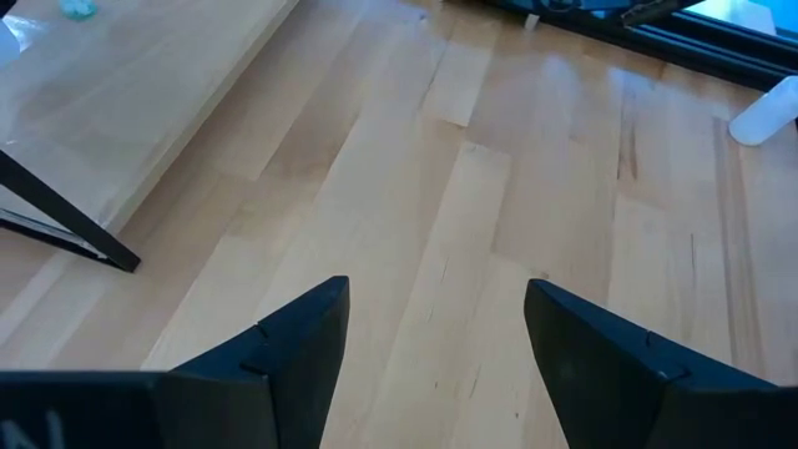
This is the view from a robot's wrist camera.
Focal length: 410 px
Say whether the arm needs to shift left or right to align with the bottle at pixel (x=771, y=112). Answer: right
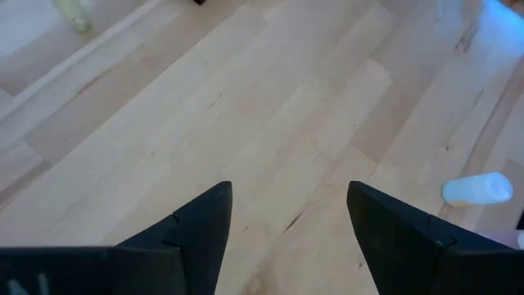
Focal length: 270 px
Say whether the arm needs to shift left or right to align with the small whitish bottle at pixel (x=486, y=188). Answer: right
